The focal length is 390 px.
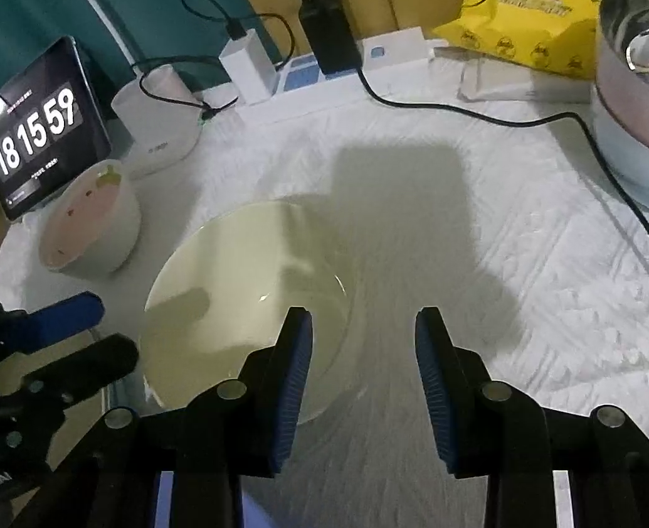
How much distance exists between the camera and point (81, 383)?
0.124 meters

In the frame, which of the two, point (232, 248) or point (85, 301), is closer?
point (85, 301)

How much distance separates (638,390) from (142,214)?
41.1 centimetres

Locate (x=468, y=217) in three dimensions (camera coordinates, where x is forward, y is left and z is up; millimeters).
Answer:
(225, -88, 27)

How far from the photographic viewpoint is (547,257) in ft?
0.631

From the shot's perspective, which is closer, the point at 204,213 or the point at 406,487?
the point at 406,487

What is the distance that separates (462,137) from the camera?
25.6 cm

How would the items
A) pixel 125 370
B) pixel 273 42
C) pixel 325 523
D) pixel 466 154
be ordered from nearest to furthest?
pixel 125 370, pixel 325 523, pixel 466 154, pixel 273 42

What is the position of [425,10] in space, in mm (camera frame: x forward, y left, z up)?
(289, -89, 230)

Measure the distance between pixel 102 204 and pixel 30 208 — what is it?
222 millimetres

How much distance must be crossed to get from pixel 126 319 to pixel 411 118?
11.22 inches

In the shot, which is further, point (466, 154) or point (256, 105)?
point (256, 105)

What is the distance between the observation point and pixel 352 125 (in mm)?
305

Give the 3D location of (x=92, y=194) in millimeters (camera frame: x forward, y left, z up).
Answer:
(341, 240, 62)

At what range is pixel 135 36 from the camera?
1.132 feet

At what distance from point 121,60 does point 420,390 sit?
0.453 meters

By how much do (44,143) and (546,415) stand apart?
1.865 ft

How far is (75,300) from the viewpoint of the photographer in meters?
0.168

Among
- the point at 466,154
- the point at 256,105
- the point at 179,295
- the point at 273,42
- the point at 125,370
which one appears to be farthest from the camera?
the point at 273,42

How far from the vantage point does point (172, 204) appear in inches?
13.42

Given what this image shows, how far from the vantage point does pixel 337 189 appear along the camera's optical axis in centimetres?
27.6

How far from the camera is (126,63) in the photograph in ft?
1.209

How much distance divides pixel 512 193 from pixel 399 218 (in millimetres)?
75
